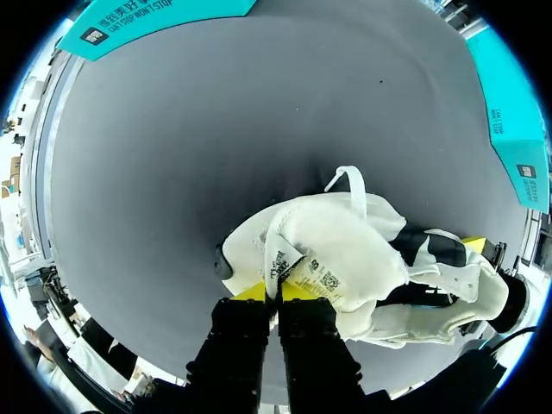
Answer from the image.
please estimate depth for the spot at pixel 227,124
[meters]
0.143 m
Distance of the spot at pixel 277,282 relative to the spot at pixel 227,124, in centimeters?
13.2 cm
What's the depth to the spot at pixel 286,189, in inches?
5.9 in
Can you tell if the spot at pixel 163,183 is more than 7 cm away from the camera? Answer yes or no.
yes
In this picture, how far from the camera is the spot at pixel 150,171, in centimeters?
15.4 cm
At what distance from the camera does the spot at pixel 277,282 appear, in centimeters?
9.9 cm
